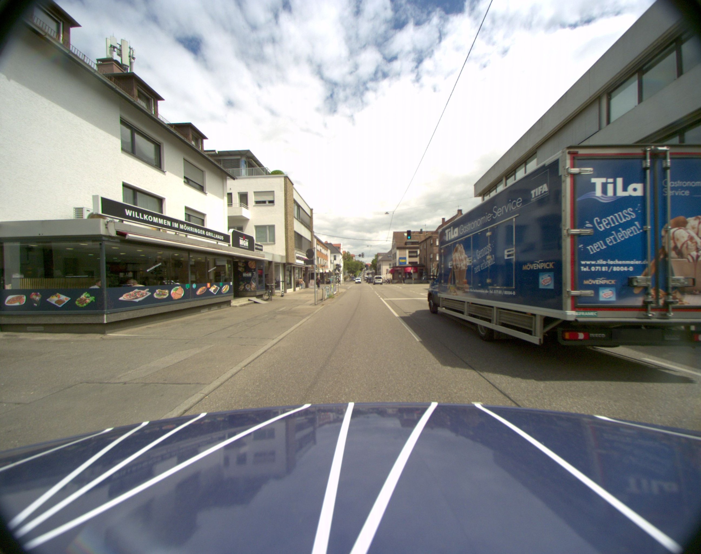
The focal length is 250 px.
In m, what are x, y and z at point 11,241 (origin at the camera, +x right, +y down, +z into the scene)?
(-8.97, -1.01, 6.48)

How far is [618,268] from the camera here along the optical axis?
2.63 metres

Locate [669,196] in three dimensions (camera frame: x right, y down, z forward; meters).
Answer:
(3.14, -0.82, 2.44)

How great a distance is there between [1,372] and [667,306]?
9.80 m

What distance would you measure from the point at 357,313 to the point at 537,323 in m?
8.23

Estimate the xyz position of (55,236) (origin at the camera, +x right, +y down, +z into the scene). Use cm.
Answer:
(-773, -113, 640)

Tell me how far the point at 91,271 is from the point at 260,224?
1160cm

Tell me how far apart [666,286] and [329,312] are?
10.4 meters

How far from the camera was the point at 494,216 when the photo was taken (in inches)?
197

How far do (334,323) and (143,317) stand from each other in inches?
237

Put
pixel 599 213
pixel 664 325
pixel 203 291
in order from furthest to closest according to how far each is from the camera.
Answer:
1. pixel 203 291
2. pixel 599 213
3. pixel 664 325

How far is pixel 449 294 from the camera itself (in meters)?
7.48

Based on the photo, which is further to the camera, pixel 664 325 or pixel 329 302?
pixel 329 302

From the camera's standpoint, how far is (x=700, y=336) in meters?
2.44

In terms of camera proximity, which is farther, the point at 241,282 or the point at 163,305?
the point at 241,282

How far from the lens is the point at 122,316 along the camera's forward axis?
6991 millimetres

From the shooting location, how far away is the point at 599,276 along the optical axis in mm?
2856

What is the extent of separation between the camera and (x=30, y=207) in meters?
7.22

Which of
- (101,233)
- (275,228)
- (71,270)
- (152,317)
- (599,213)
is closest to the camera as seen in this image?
(599,213)

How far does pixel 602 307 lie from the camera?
2828 millimetres

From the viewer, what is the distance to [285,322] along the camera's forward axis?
9199 mm

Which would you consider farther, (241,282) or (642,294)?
(241,282)

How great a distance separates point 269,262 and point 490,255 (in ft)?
58.5
